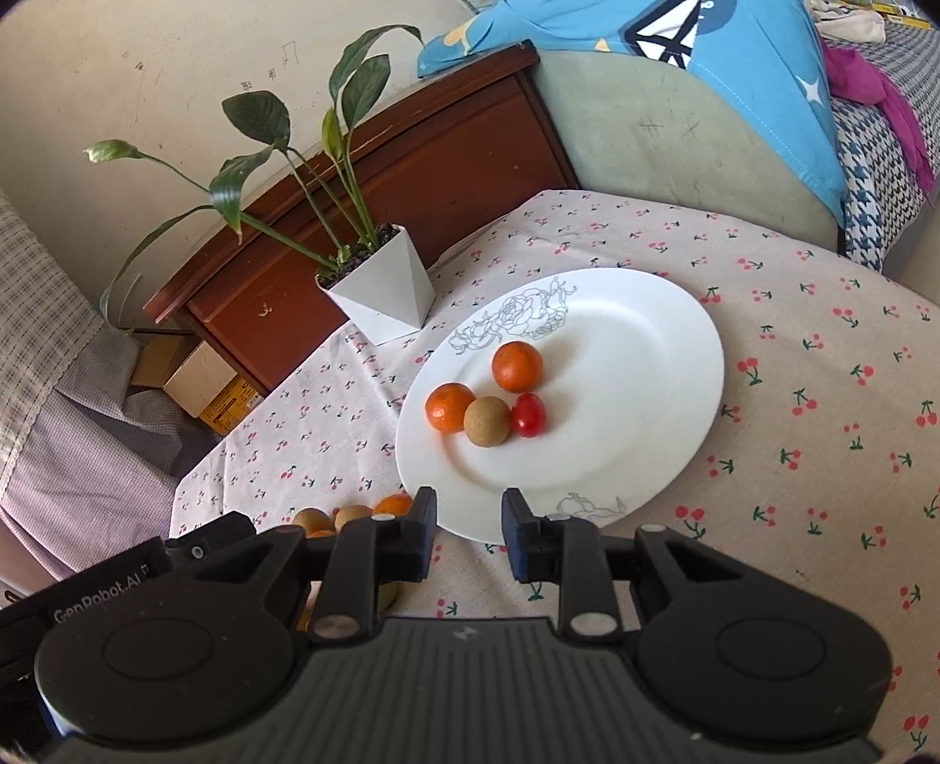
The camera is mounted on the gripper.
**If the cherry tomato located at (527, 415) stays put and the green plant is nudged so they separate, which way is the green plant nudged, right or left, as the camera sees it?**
left

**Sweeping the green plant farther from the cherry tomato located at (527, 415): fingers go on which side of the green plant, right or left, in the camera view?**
right

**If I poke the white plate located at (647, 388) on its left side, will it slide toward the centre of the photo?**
no

